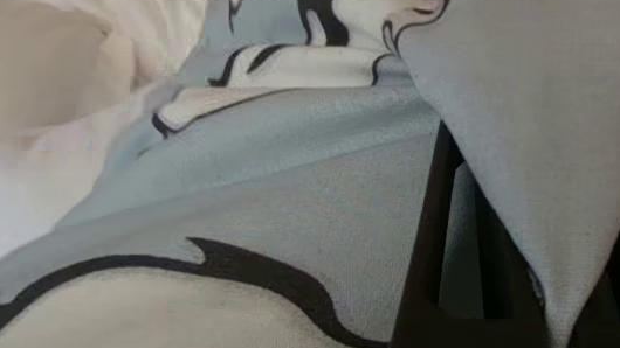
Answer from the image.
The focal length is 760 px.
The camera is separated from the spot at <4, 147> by 714 mm.
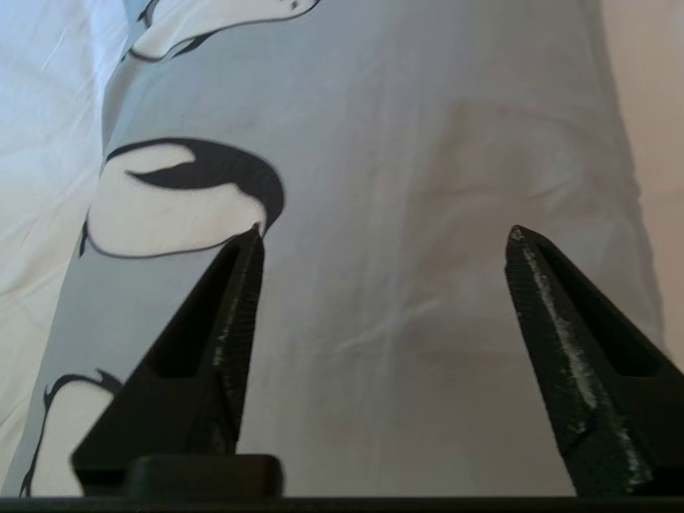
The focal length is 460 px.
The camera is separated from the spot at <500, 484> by 149 mm.
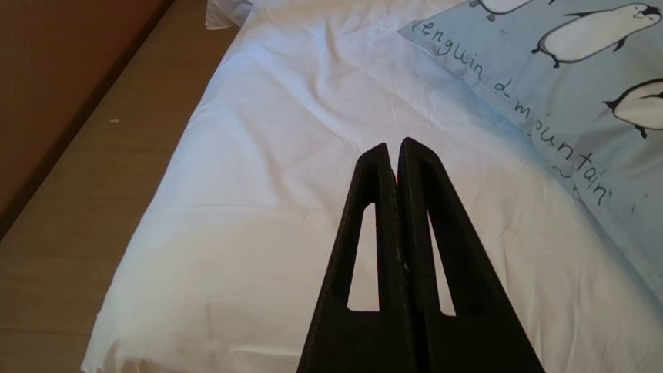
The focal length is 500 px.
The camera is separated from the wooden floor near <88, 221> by 1307 mm.
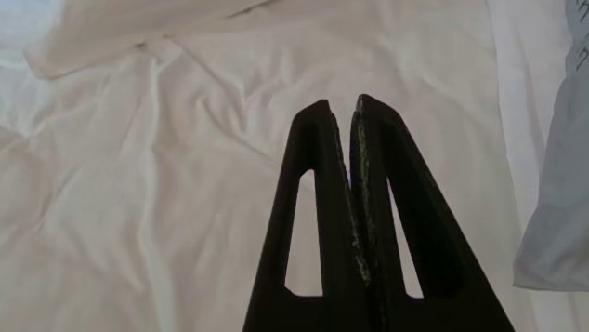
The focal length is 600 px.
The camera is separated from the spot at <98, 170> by 588 mm.
